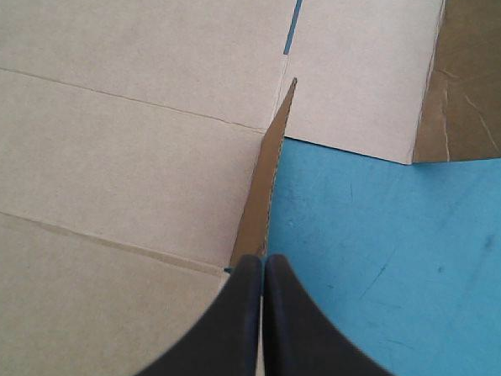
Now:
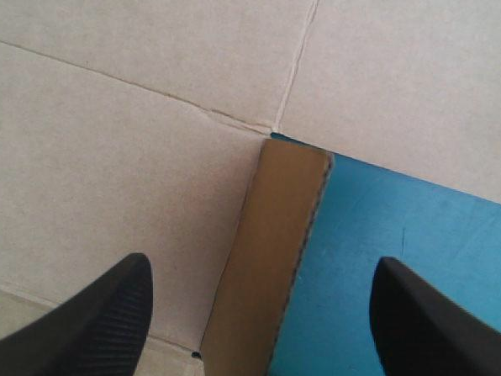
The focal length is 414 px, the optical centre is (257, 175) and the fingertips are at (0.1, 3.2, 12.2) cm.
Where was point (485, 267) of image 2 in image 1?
[403, 204]
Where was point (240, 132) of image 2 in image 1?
[249, 133]
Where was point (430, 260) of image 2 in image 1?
[370, 203]
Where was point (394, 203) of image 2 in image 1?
[343, 169]
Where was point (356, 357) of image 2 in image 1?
[333, 277]
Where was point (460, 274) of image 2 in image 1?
[389, 210]
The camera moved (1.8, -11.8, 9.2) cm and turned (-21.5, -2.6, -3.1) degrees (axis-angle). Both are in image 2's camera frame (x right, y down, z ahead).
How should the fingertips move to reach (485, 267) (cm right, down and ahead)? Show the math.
Same point in image 1: (403, 204)
Lens distortion: small
With the camera's turn undone = (403, 204) rotated by (21.5, 2.6, 3.1) degrees = (434, 53)
Shift in y = 53 − 267 = -214 px
Pixels from centre = 53 − 175 = -122 px
Depth = (focal length × move down − pixels from centre × move ahead) ÷ shift = (414 × (-11.8) − (-122) × 9.2) ÷ (-214) = (-4885.2 − (-1122.4)) ÷ (-214) = -3762.8 ÷ (-214) = 17.6 cm
Right of the camera = (x − centre x) × depth ÷ focal length = (485 − 257) × 17.6 ÷ 414 = 9.7 cm
Down from the camera = (y − centre y) × depth ÷ focal length = (267 − 175) × 17.6 ÷ 414 = 3.9 cm
From the fingertips = (right, down, depth) − fingertips = (9.7, 3.9, 17.6) − (0.1, 3.2, 12.2) = (9.6, 0.7, 5.4) cm
Between the fingers? no
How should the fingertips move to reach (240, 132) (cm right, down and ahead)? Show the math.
Same point in image 1: (249, 133)
Lens distortion: small
With the camera's turn undone = (249, 133) rotated by (21.5, 2.6, 3.1) degrees = (275, -38)
Shift in y = -38 − 132 = -170 px
Pixels from centre = -38 − 175 = -213 px
Depth = (focal length × move down − pixels from centre × move ahead) ÷ shift = (414 × (-11.8) − (-213) × 9.2) ÷ (-170) = (-4885.2 − (-1959.6)) ÷ (-170) = -2925.6 ÷ (-170) = 17.2 cm
Right of the camera = (x − centre x) × depth ÷ focal length = (240 − 257) × 17.2 ÷ 414 = -0.7 cm
Down from the camera = (y − centre y) × depth ÷ focal length = (132 − 175) × 17.2 ÷ 414 = -1.8 cm
From the fingertips = (right, down, depth) − fingertips = (-0.7, -1.8, 17.2) − (0.1, 3.2, 12.2) = (-0.8, -5.0, 5.0) cm
Between the fingers? no
